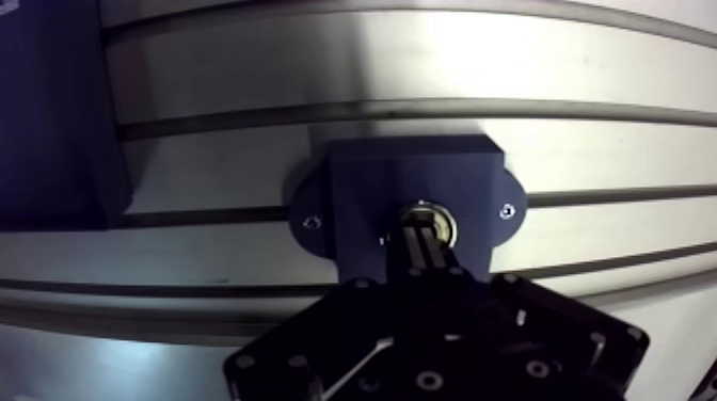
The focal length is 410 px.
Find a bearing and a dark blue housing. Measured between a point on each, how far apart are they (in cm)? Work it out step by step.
Bearing: pixel (442, 222), depth ~ 17.3 cm
Dark blue housing: pixel (368, 187), depth ~ 17.1 cm
Difference in the image plane ~ 3.5 cm
Depth difference = 17.3 - 17.1 = 0.2 cm
Total distance = sqrt(difference in the image plane**2 + depth difference**2) = sqrt(3.5**2 + 0.2**2) = 3.5 cm
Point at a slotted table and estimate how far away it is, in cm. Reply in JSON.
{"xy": [598, 95], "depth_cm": 17.3}
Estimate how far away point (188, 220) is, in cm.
21.0
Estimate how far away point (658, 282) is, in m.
0.232
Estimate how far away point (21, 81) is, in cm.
16.1
